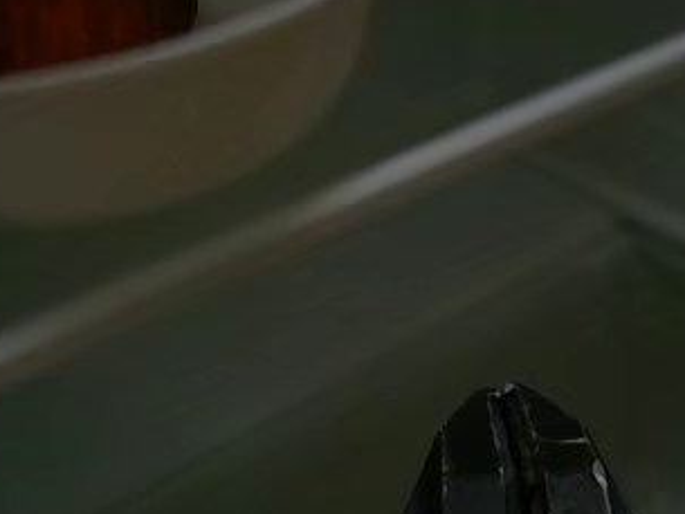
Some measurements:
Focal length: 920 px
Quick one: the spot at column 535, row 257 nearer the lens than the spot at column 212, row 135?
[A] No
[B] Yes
A
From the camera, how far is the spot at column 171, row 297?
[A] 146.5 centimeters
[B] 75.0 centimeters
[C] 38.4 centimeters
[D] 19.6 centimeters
D
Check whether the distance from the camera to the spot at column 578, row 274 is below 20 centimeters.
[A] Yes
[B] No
B
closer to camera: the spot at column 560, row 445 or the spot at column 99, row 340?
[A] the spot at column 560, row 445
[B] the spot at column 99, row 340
A
